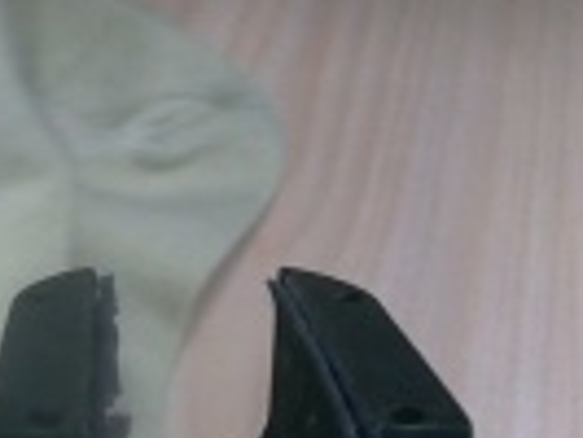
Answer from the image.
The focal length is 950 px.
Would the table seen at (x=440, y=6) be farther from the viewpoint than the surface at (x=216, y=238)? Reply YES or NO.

YES

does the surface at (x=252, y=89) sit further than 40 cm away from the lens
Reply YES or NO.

NO

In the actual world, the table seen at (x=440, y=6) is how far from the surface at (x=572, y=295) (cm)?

Approximately 6.7 cm

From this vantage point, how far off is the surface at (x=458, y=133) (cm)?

Approximately 18.8 cm

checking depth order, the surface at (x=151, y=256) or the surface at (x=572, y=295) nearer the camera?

The surface at (x=151, y=256)

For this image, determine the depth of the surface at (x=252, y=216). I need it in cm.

Approximately 15.8 cm

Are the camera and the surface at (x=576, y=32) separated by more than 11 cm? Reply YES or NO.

YES

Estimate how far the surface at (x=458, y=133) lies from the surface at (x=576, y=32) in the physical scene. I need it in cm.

Approximately 4.8 cm

